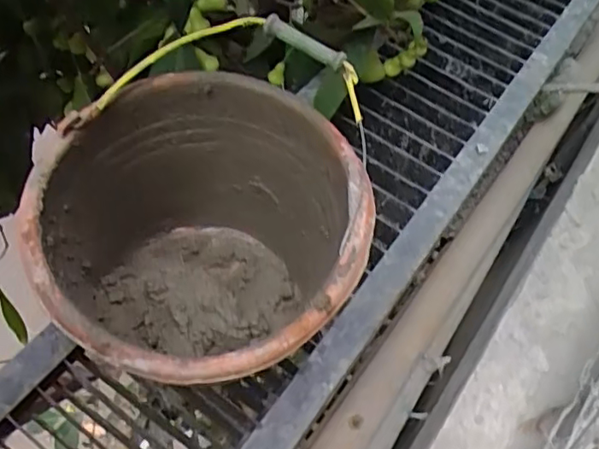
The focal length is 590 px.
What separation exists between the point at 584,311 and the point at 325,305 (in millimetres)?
536

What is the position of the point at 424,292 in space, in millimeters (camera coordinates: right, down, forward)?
(210, 115, 999)

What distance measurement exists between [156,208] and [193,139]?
0.311ft

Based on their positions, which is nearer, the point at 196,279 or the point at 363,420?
the point at 196,279

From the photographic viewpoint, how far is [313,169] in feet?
1.783

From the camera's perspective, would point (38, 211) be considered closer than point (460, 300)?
Yes

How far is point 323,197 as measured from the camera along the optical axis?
0.541 meters

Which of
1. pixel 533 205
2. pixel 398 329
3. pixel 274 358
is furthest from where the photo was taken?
pixel 533 205

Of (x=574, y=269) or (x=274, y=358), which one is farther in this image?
(x=574, y=269)

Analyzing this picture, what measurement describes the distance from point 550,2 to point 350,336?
77.1 cm

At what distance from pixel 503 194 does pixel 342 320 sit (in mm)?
607

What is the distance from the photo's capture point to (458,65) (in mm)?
937

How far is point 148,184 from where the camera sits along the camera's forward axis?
0.602 metres

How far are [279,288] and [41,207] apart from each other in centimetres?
23.8

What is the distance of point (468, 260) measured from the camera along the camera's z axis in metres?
1.025

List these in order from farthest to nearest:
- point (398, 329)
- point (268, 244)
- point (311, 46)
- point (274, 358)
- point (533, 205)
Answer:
point (533, 205) → point (398, 329) → point (268, 244) → point (311, 46) → point (274, 358)

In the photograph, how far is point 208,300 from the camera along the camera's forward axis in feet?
1.700

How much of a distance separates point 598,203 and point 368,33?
18.22 inches

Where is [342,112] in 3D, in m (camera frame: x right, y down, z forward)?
(0.055, -0.146, 0.765)

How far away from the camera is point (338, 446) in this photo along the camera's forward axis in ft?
2.653

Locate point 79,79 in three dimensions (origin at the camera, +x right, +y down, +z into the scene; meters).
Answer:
(-0.257, -0.169, 0.680)

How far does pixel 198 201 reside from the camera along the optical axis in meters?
0.634

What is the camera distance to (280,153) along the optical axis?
0.565m
